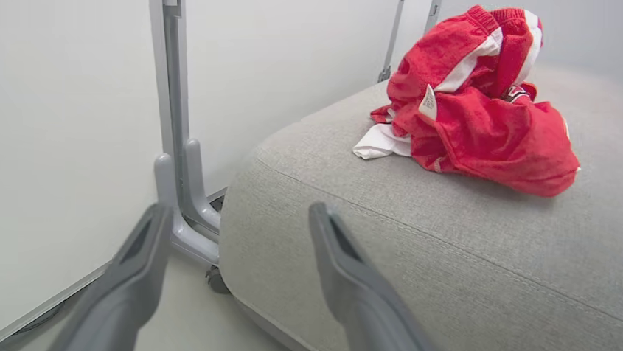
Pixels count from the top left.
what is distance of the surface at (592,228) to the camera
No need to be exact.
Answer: 36 centimeters.
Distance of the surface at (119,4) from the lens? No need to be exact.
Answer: 48 centimeters.
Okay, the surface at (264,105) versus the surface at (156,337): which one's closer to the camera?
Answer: The surface at (156,337).
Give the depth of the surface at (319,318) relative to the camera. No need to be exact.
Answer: 44 centimeters.
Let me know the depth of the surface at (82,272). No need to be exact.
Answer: 56 centimeters.
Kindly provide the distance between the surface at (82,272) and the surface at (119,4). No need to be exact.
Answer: 43 centimeters.
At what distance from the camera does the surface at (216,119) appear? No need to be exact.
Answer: 75 centimeters.
